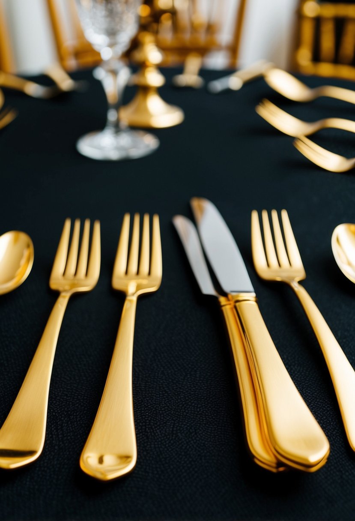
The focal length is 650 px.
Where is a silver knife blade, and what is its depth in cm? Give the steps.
Location: (220, 247)
Edge pixels: (197, 197), (241, 292)
Apparent size = √((241 − 197)² + (292 − 197)²) = 105 px
Physical size ≈ 6.3 cm
Distance = focal length × physical size / apparent size = 650 × 6.3 / 105 = 39.0 cm
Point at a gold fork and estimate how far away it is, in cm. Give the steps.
Location: (117, 388)
Edge pixels: (105, 480), (147, 214)
Apparent size = √((147 − 105)² + (480 − 214)²) = 269 px
Physical size ≈ 12.8 cm
Distance = focal length × physical size / apparent size = 650 × 12.8 / 269 = 30.9 cm
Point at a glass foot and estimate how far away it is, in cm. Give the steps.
Location: (117, 144)
Edge pixels: (76, 145), (159, 143)
Apparent size = √((159 − 76)² + (145 − 143)²) = 83 px
Physical size ≈ 6.6 cm
Distance = focal length × physical size / apparent size = 650 × 6.6 / 83 = 51.7 cm
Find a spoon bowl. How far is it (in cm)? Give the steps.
Location: (287, 85)
Edge pixels: (264, 72), (311, 99)
Apparent size = √((311 − 264)² + (99 − 72)²) = 54 px
Physical size ≈ 5.1 cm
Distance = focal length × physical size / apparent size = 650 × 5.1 / 54 = 61.4 cm
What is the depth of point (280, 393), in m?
0.305
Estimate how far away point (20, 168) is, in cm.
50.0
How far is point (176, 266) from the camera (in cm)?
38.9
